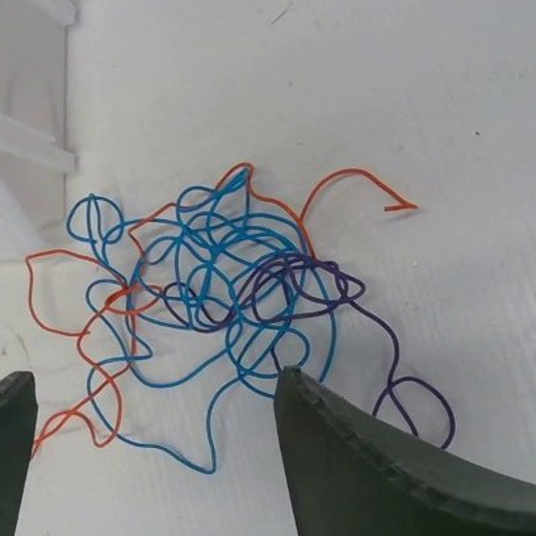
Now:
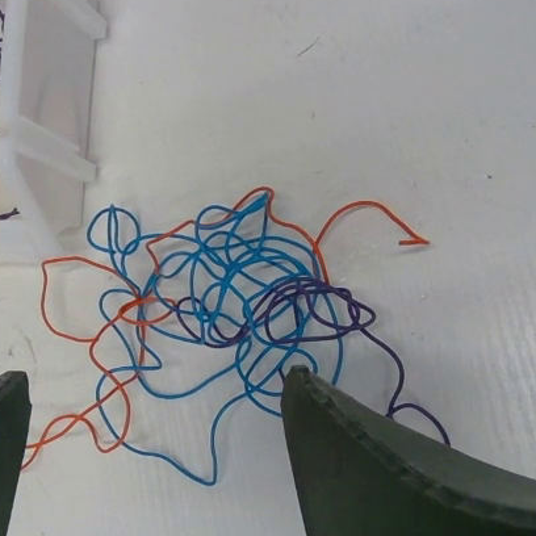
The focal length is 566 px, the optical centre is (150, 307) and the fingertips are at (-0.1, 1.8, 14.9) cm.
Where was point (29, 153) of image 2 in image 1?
[0, 146]
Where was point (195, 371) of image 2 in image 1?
[188, 358]
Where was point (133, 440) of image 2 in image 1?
[130, 433]
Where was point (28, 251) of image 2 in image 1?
[10, 247]
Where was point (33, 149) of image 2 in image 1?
[4, 142]
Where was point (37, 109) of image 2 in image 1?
[8, 101]
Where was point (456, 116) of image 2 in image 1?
[439, 72]
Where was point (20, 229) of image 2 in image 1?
[0, 225]
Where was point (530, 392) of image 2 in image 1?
[533, 356]
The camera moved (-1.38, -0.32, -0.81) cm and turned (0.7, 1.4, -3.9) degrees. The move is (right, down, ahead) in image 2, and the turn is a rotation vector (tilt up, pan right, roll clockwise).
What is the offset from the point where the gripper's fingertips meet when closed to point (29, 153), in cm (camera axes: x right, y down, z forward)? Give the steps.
Match in image 1: (0, 146)
Lens distortion: small
Without the rotation = (0, 146) rotated by (-0.7, -1.4, 3.9) degrees = (-3, 142)
Parallax in x = -3 - 29 = -32 px
Pixels from centre = -3 - 150 = -153 px
Depth = (focal length * move right - pixels from centre * move ahead) / parallax = (566 * (-1.38) - (-153) * (-0.81)) / (-32) = (-781.08 - 123.93) / (-32) = -905.01 / (-32) = 28.3 cm
Right of the camera = (x - centre x) * depth / focal length = (29 - 150) * 28.3 / 566 = -6.1 cm
Down from the camera = (y - centre y) * depth / focal length = (153 - 307) * 28.3 / 566 = -7.7 cm
Offset = (right, down, depth) - fingertips = (-6.1, -7.7, 28.3) - (-0.1, 1.8, 14.9) = (-6.0, -9.5, 13.4) cm
Between the fingers? no
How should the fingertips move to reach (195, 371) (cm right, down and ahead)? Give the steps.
Match in image 1: (188, 358)
Lens distortion: small
Without the rotation = (188, 358) rotated by (-0.7, -1.4, 3.9) degrees = (170, 367)
Parallax in x = 170 - 195 = -25 px
Pixels from centre = 170 - 150 = 20 px
Depth = (focal length * move right - pixels from centre * move ahead) / parallax = (566 * (-1.38) - 20 * (-0.81)) / (-25) = (-781.08 - (-16.2)) / (-25) = -764.88 / (-25) = 30.6 cm
Right of the camera = (x - centre x) * depth / focal length = (195 - 150) * 30.6 / 566 = 2.4 cm
Down from the camera = (y - centre y) * depth / focal length = (371 - 307) * 30.6 / 566 = 3.5 cm
Offset = (right, down, depth) - fingertips = (2.4, 3.5, 30.6) - (-0.1, 1.8, 14.9) = (2.5, 1.7, 15.7) cm
Between the fingers? no
